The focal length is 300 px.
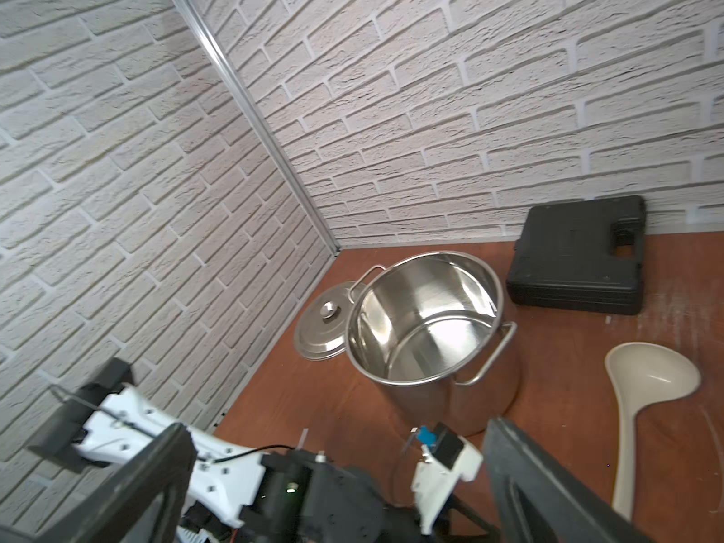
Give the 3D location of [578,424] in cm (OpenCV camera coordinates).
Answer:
(29.8, 19.7, 44.7)

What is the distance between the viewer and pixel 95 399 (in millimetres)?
287

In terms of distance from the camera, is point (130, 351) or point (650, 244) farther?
point (130, 351)

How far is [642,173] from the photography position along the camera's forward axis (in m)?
0.59

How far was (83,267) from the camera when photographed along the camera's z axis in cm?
63.3

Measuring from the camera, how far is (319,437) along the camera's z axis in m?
0.62

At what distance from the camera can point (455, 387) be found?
0.44 meters

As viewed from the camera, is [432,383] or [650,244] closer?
[432,383]

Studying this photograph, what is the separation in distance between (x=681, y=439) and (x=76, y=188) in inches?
42.92

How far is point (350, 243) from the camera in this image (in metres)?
1.09

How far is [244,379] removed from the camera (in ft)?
3.04

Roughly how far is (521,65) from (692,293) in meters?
0.44

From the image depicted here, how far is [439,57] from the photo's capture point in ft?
1.99

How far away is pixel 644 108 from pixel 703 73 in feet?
0.22

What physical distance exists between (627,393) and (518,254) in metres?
0.27

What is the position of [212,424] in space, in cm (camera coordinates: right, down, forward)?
(-42.4, 40.2, 84.2)

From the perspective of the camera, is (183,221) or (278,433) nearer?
(278,433)

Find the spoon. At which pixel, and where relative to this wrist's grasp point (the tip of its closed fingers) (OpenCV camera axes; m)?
(646,375), offset (0.398, 0.085, 0.358)
